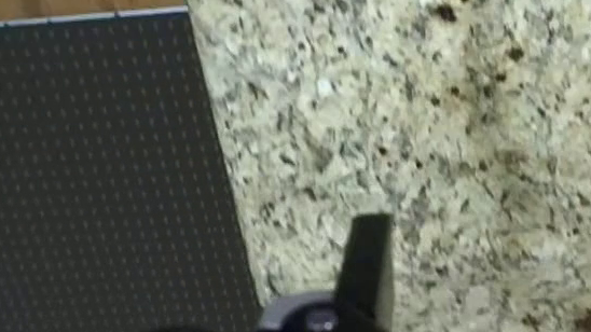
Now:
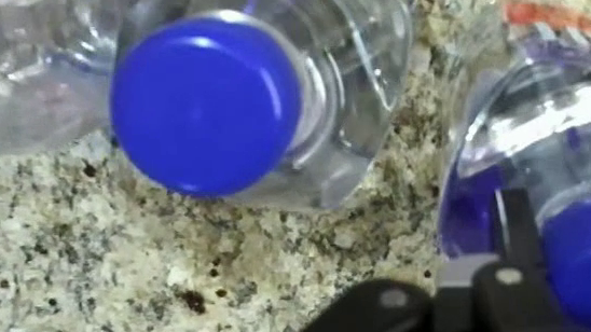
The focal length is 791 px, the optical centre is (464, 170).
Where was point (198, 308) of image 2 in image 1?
[451, 18]
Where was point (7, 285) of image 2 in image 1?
[303, 46]
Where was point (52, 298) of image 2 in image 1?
[339, 46]
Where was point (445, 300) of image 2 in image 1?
on the gripper
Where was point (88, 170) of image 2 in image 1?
out of view
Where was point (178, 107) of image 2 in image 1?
out of view
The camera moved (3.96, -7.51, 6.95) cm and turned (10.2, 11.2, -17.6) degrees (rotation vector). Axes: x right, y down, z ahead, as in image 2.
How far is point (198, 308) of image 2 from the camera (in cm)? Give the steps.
Match in image 1: (451, 18)
Lens distortion: small
Without the rotation = (451, 18) rotated by (-10.2, -11.2, 17.6) degrees = (323, 137)
Shift in y = 137 − 308 = -171 px
Pixels from centre = 137 − 170 = -33 px
Depth = (focal length × move down − pixels from centre × move ahead) / shift = (791 × (-7.51) − (-33) × 6.95) / (-171) = (-5940.41 − (-229.35)) / (-171) = -5711.06 / (-171) = 33.4 cm
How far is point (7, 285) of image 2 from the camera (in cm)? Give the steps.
Match in image 1: (303, 46)
Lens distortion: small
Without the rotation = (303, 46) rotated by (-10.2, -11.2, 17.6) degrees = (166, 114)
Shift in y = 114 − 285 = -171 px
Pixels from centre = 114 − 170 = -56 px
Depth = (focal length × move down − pixels from centre × move ahead) / shift = (791 × (-7.51) − (-56) × 6.95) / (-171) = (-5940.41 − (-389.2)) / (-171) = -5551.21 / (-171) = 32.5 cm
